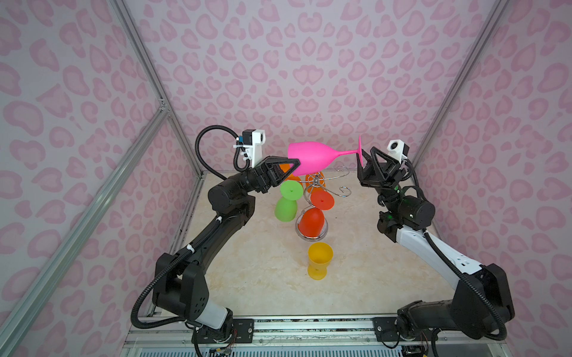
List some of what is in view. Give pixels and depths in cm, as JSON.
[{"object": "yellow plastic wine glass", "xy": [320, 254], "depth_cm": 82.2}, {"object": "green plastic wine glass", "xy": [291, 191], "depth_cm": 71.3}]
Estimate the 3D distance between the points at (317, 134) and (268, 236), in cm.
53.6
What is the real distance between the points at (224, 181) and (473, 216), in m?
0.926
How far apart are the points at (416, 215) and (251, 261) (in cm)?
65.0
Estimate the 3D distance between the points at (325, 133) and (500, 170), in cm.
67.1
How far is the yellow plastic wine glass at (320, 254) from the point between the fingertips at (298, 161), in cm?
43.7
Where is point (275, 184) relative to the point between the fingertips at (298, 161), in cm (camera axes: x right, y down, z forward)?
-5.7, 5.4, 1.9
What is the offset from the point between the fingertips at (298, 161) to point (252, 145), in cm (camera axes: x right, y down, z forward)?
-10.7, -3.6, -0.8
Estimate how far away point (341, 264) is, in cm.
89.7
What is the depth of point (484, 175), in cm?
81.1
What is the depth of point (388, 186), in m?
0.526
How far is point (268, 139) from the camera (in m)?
1.086
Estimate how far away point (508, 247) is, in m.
0.730
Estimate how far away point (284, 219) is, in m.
0.824
